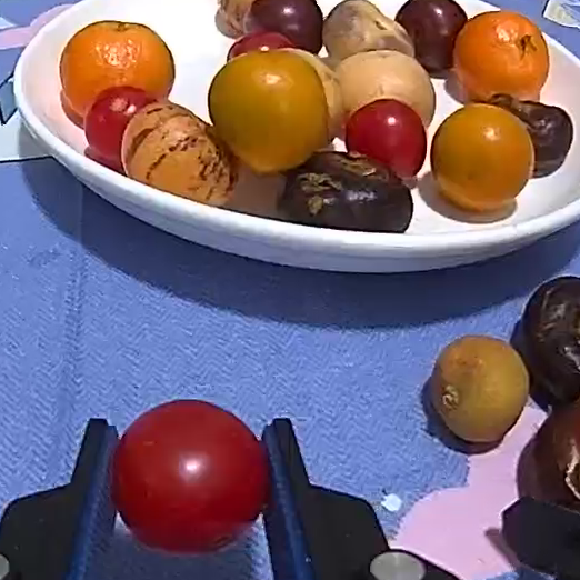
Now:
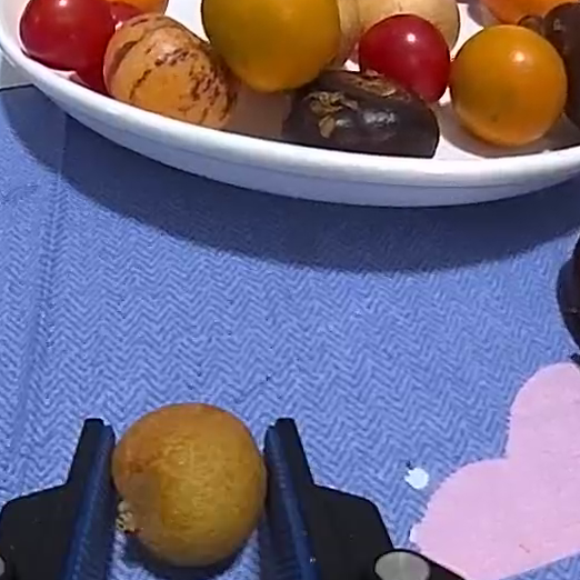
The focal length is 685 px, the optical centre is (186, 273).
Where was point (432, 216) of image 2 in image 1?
[405, 280]
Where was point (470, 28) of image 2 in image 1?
[447, 104]
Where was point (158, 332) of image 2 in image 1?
[169, 382]
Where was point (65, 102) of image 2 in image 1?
[82, 175]
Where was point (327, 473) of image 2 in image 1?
hidden
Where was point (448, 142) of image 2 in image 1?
[423, 211]
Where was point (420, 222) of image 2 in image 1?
[395, 286]
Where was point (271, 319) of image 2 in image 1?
[266, 371]
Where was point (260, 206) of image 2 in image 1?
[255, 272]
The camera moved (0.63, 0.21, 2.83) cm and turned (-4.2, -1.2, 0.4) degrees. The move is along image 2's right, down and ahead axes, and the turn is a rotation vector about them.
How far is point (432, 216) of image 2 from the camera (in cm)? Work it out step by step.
Same point in image 1: (405, 280)
Lens distortion: too large to triangulate
Estimated depth ≈ 19.0 cm
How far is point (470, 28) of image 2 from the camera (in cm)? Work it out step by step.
Same point in image 1: (447, 104)
Lens distortion: too large to triangulate
Estimated depth ≈ 26.0 cm
